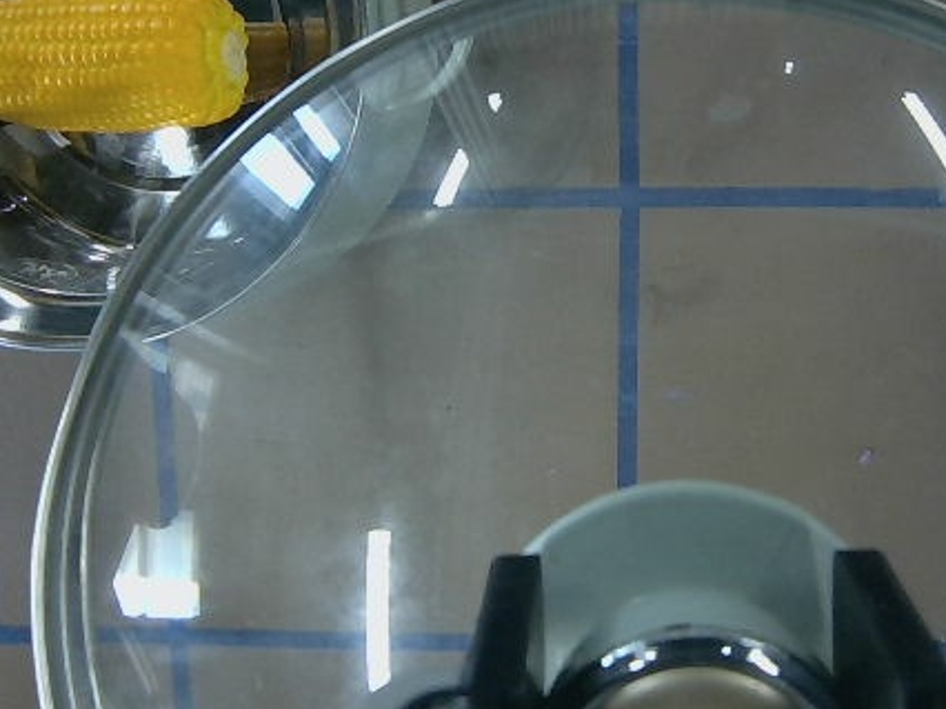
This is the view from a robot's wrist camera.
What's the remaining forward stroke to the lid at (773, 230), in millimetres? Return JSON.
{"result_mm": 349}

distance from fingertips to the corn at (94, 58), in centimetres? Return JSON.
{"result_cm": 29.3}

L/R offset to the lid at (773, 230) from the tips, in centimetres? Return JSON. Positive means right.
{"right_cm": 6.8}

